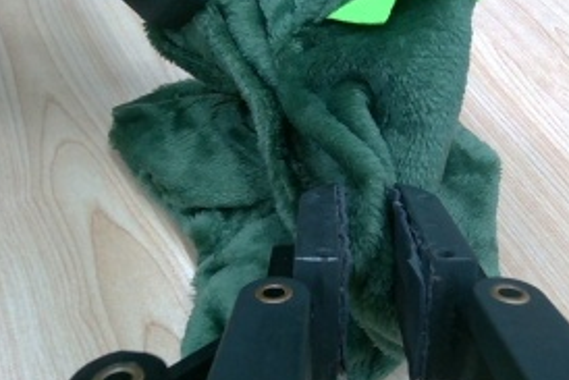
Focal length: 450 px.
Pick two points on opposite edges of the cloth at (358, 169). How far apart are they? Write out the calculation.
True size ≈ 14.4 cm
Edges: (131, 169), (499, 169)
Size in the image = 499 - 131 = 368 px
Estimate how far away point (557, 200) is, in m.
0.213
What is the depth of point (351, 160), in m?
0.105
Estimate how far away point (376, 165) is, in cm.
10.3
